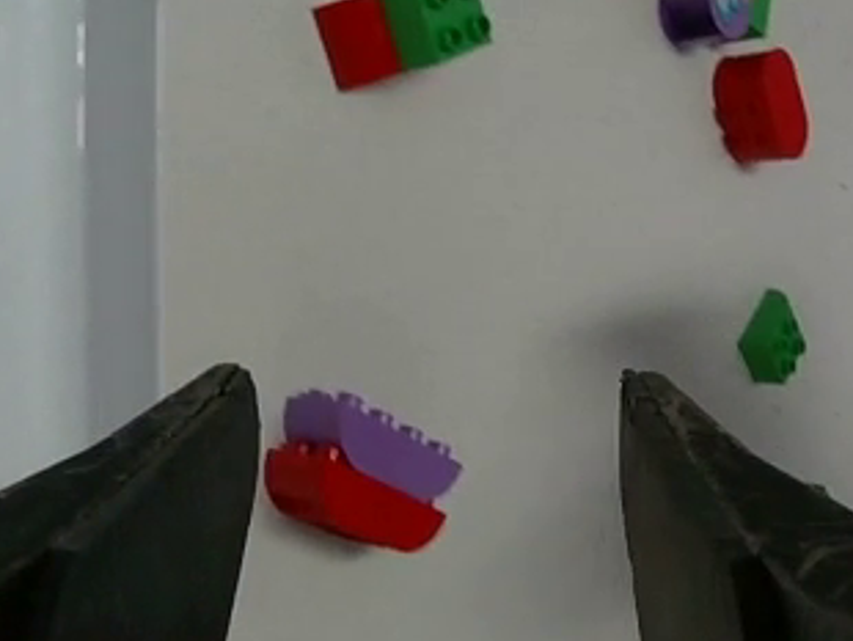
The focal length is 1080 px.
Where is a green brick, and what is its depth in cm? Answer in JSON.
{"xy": [436, 15], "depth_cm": 38.5}
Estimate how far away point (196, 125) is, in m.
0.356
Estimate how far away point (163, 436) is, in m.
0.114
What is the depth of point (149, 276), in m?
0.301
